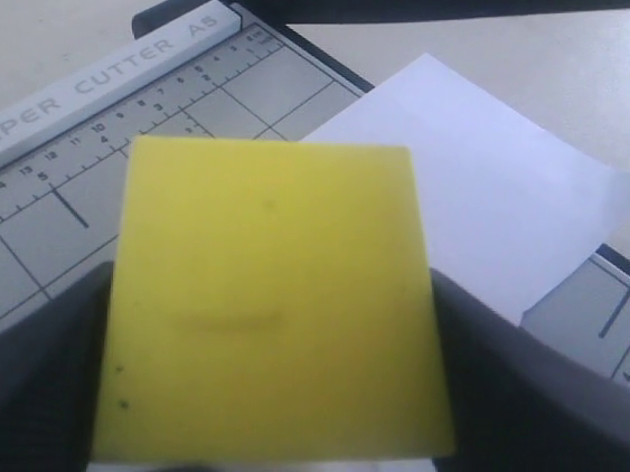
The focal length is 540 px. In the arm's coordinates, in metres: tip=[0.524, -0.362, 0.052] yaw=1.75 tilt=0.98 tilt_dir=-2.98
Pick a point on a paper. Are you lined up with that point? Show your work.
Paper: pixel (517, 206)
Spot straight below the gripper: (268, 305)
Error right in the picture ≈ 0.093 m
Error up in the picture ≈ 0.060 m
Picture right, in the arm's axes = (cos(yaw), sin(yaw)) = (cos(1.75), sin(1.75)) = (-0.178, 0.984)
Picture up, in the arm's axes = (-sin(yaw), cos(yaw)) = (-0.984, -0.178)
Move = error right × picture right + error up × picture up = 0.093 × (-0.178, 0.984) + 0.060 × (-0.984, -0.178) = (-0.076, 0.081) m
Goal = tip + move = (0.524, -0.362) + (-0.076, 0.081) = (0.448, -0.281) m
Distance to move = √((-0.076)² + 0.081²) = 0.111 m
Lined up (within 0.02 m)? 0.111 ≥ 0.02, so no
